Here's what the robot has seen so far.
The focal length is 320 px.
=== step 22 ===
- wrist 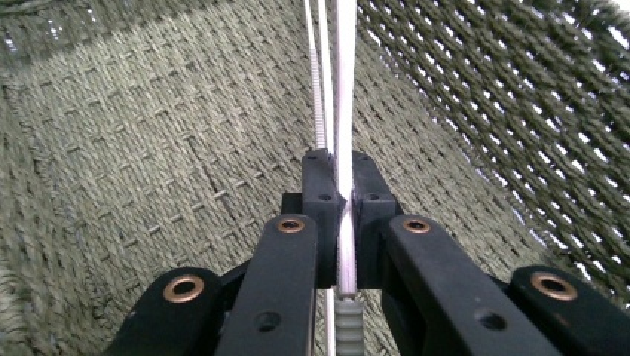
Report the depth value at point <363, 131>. 23.2 cm
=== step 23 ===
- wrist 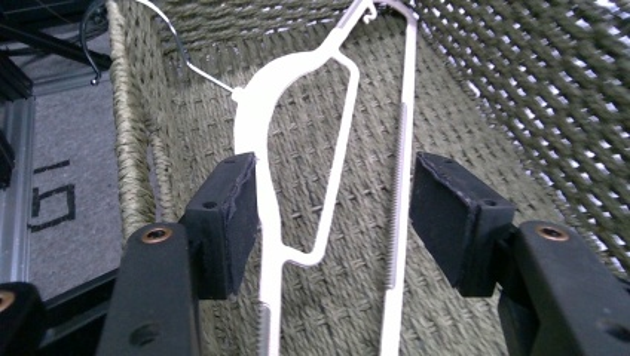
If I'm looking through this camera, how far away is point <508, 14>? 23.1 cm
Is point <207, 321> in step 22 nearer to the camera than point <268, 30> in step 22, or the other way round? point <207, 321> in step 22
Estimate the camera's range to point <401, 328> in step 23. 19.3 cm
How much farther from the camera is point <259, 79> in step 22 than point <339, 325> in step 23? 4.3 cm
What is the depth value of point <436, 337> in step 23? 19.2 cm
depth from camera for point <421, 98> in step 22 25.1 cm
